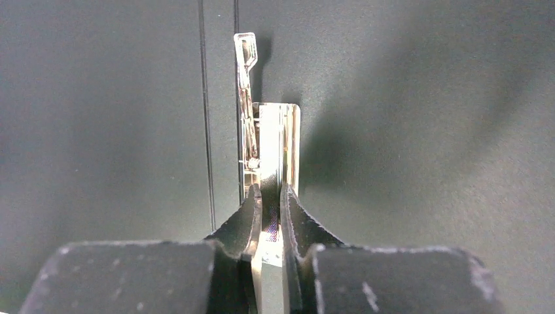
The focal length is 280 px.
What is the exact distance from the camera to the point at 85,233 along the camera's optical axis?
24.3 cm

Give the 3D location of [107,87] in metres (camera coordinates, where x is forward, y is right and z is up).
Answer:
(0.217, -0.131, 0.055)

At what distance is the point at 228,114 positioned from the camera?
0.213 metres

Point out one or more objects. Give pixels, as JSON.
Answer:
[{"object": "metal clip", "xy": [275, 137]}]

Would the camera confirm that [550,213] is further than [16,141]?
No

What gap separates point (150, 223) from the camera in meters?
0.235

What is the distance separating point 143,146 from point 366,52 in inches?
6.93

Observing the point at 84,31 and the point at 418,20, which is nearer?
the point at 418,20

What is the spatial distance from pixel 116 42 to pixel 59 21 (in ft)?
0.153

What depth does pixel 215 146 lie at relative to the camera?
218mm

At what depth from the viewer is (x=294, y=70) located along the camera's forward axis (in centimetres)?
17.7

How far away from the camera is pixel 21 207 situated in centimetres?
24.3

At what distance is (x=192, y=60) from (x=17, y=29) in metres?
0.138

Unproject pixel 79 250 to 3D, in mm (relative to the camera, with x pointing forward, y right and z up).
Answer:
(34, -24, -11)

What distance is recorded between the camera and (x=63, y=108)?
223 mm

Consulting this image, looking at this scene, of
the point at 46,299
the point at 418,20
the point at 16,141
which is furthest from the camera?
the point at 16,141

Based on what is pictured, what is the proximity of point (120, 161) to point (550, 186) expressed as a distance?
0.949 ft

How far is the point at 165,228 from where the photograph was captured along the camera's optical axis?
23.5 centimetres
